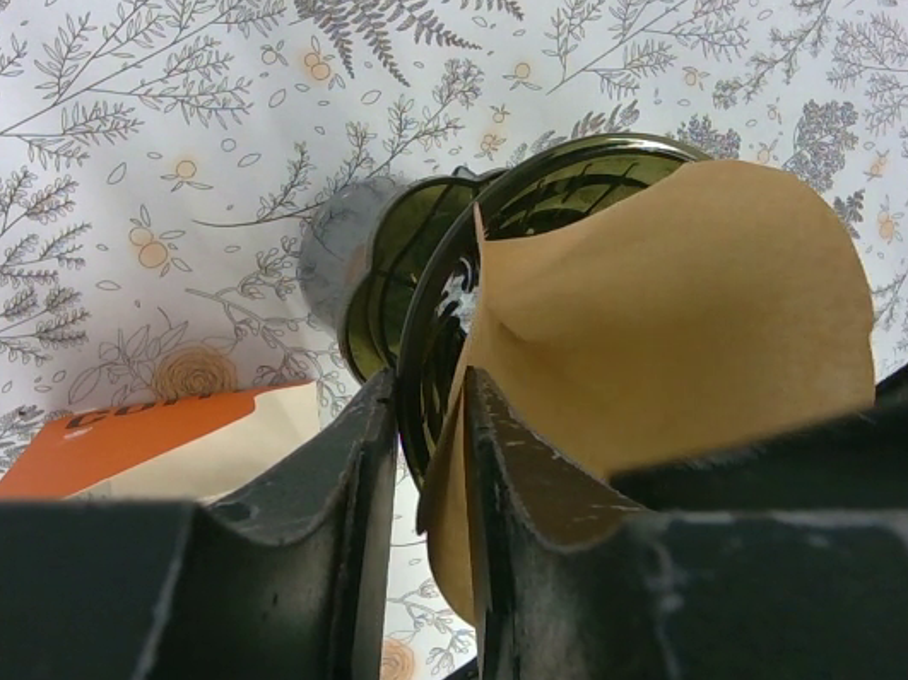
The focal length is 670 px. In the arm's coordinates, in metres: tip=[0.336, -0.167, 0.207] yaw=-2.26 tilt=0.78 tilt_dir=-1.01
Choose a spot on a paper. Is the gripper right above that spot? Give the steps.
Paper: at (688, 322)
Going straight down, the gripper lands at: (353, 322)
Gap right in the picture ~ 0.067 m
Gap up in the picture ~ 0.012 m
Picture right, in the arm's axes = (cos(yaw), sin(yaw)) = (cos(-2.26), sin(-2.26)) = (-0.636, -0.772)
Picture up, in the arm's axes = (-sin(yaw), cos(yaw)) = (0.772, -0.636)
Move = gap right * picture right + gap up * picture up = 0.067 * (-0.636, -0.772) + 0.012 * (0.772, -0.636) = (-0.033, -0.059) m
Target = tip + move = (0.336, -0.167) + (-0.033, -0.059) = (0.303, -0.226) m
Length of the move = sqrt((-0.033)**2 + (-0.059)**2) = 0.068 m
Lined up (within 0.02 m)? 0.068 >= 0.02, so no
